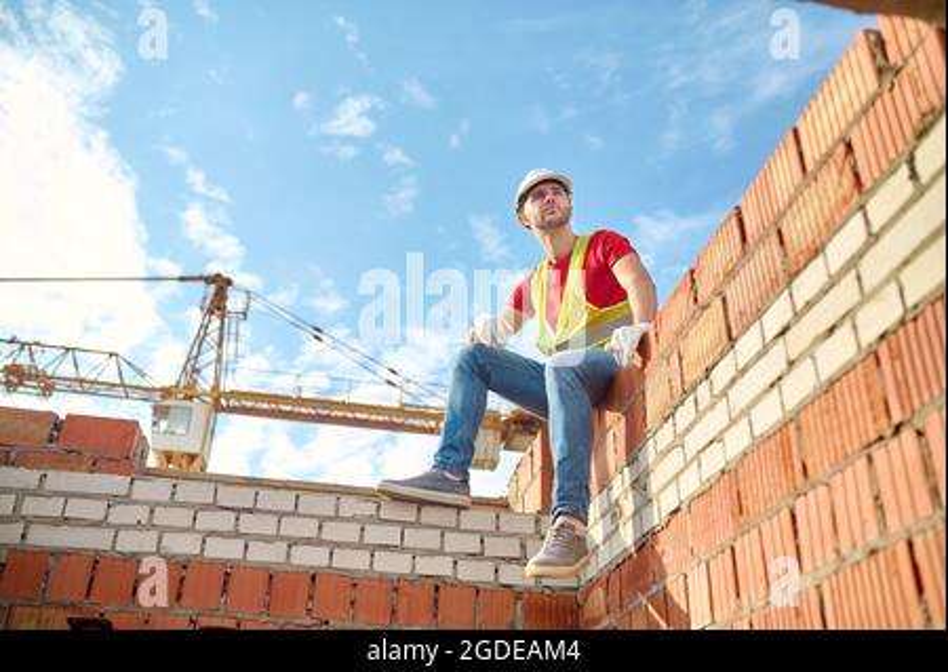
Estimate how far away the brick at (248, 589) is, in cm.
333.0
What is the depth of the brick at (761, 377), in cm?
219.3
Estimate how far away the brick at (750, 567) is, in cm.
205.3
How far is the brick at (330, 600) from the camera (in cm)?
336.1
